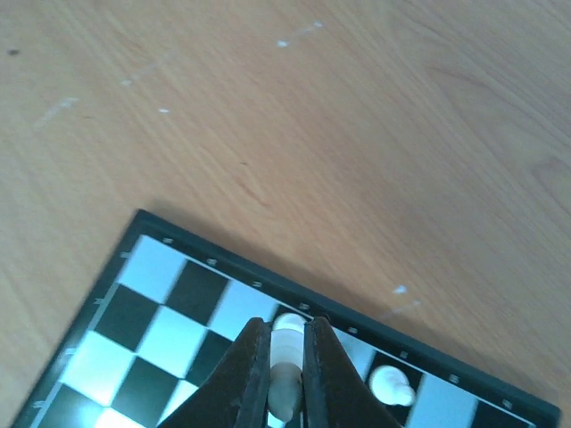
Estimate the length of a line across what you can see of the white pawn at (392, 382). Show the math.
Actual span ≈ 1.9 cm
Edge pixels: (391, 405), (393, 367)
Apparent span = sqrt((393 - 391)^2 + (405 - 367)^2) = 38 px
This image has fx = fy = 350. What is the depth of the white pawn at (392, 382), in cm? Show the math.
Depth = focal length * actual span / apparent span = 350 * 1.9 / 38 = 17.5 cm
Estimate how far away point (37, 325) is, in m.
0.224
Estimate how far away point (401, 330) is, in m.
0.223
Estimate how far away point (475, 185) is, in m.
0.246
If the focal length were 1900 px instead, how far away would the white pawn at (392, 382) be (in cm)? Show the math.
Depth = focal length * actual span / apparent span = 1900 * 1.9 / 38 = 95.0 cm
